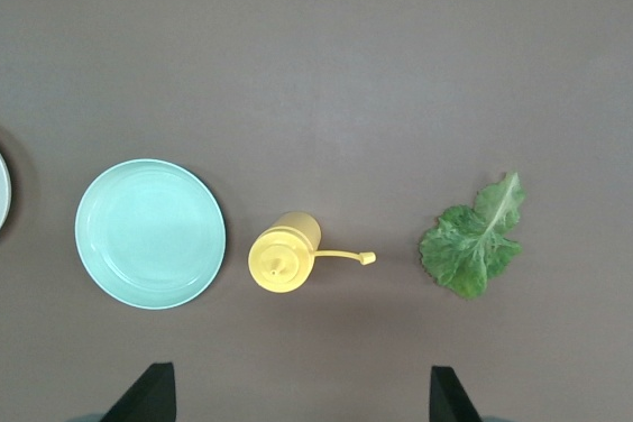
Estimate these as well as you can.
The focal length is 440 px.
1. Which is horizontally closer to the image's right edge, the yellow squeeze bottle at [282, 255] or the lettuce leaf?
the lettuce leaf
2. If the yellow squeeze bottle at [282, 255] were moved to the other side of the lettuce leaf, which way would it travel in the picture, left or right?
right
